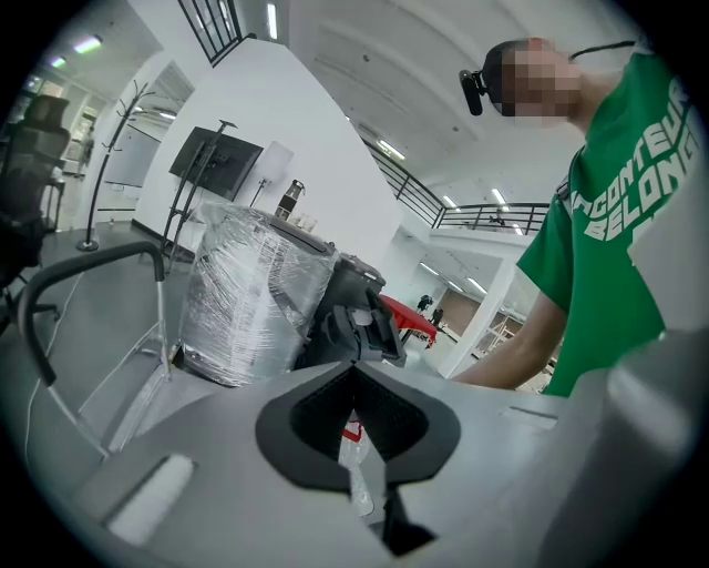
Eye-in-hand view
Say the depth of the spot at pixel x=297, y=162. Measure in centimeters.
181.9 centimeters
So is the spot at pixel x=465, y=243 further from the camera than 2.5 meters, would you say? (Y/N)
Y
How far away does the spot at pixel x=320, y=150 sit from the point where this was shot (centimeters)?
184.7 centimeters
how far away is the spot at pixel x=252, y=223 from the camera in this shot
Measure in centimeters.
60.7 centimeters
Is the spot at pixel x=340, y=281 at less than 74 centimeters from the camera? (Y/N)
N
